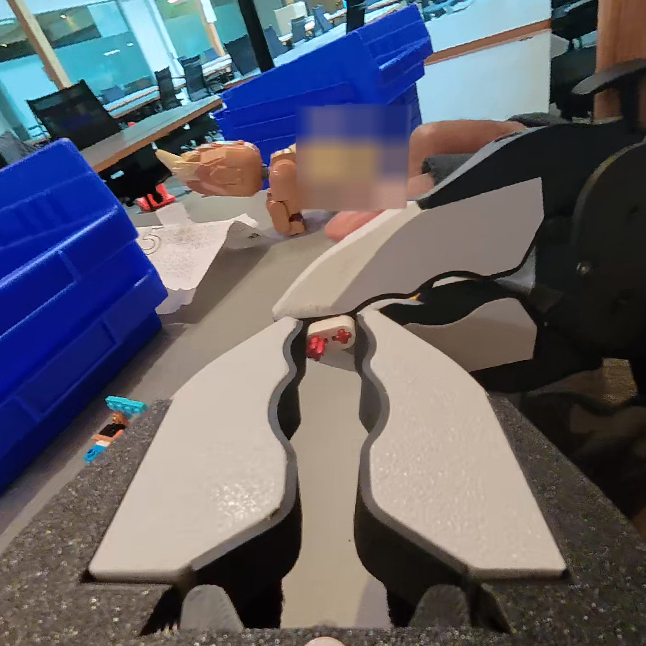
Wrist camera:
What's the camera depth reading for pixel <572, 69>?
185.3 centimeters
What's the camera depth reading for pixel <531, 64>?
108.0 centimeters
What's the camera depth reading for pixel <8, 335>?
26.2 centimeters
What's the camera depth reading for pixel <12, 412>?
26.7 centimeters
